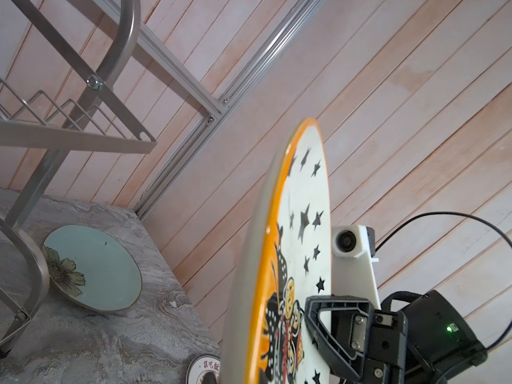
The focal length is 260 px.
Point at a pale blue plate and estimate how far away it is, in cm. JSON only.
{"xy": [95, 269], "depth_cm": 51.7}
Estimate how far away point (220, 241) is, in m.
0.721
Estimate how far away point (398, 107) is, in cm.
58.1
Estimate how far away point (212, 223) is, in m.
0.729
